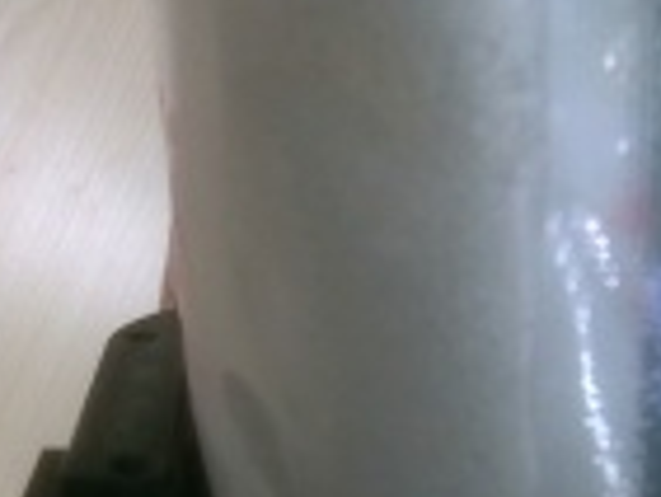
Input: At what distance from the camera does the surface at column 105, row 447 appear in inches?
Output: 3.1 inches
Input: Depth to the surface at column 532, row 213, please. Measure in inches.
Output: 2.6 inches
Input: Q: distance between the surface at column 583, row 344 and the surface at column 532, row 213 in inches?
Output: 0.4 inches
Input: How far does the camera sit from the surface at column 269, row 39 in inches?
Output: 2.7 inches
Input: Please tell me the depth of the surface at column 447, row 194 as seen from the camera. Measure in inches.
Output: 2.6 inches
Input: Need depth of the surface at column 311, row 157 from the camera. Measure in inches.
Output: 2.7 inches
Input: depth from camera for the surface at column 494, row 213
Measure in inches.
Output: 2.6 inches
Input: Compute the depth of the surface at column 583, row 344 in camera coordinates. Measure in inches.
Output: 2.7 inches
